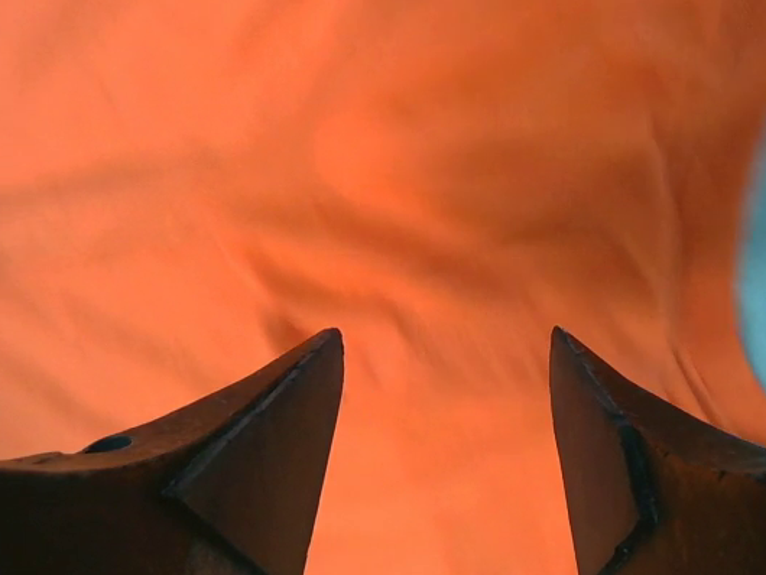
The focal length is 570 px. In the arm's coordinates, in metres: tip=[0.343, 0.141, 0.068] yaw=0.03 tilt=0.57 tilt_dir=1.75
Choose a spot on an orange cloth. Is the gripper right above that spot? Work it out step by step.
Orange cloth: pixel (444, 146)
Going straight down, the gripper lands at: (464, 280)
Gap right in the image: about -0.007 m
Gap up in the image: about 0.046 m
Image right, in the arm's axes = (cos(yaw), sin(yaw)) = (cos(0.03), sin(0.03)) = (1.000, 0.030)
Image up, in the arm's axes = (-sin(yaw), cos(yaw)) = (-0.030, 1.000)
Move = gap right * image right + gap up * image up = -0.007 * (1.000, 0.030) + 0.046 * (-0.030, 1.000) = (-0.008, 0.046) m
Target = tip + move = (0.343, 0.141) + (-0.008, 0.046) = (0.335, 0.187) m
Distance to move = sqrt((-0.008)^2 + 0.046^2) = 0.047 m
Lined up (within 0.02 m)? 0.047 >= 0.02, so no
